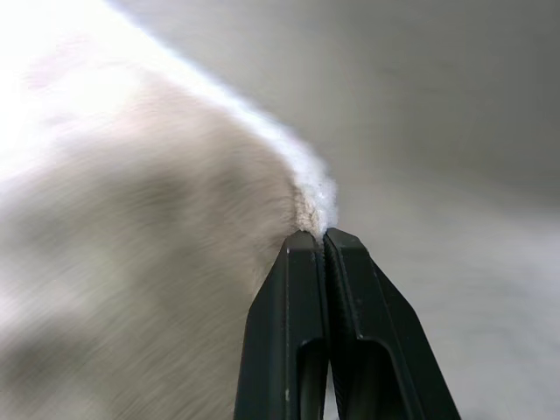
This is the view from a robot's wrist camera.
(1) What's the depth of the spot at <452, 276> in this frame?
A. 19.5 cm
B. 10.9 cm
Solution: B. 10.9 cm
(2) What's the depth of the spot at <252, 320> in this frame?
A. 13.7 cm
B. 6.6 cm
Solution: B. 6.6 cm
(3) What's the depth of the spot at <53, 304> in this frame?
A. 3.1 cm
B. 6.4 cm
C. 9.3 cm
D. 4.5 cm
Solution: C. 9.3 cm
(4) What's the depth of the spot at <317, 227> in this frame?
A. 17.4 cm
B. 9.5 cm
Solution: B. 9.5 cm
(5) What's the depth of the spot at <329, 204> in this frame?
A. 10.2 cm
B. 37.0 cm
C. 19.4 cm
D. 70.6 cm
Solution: A. 10.2 cm
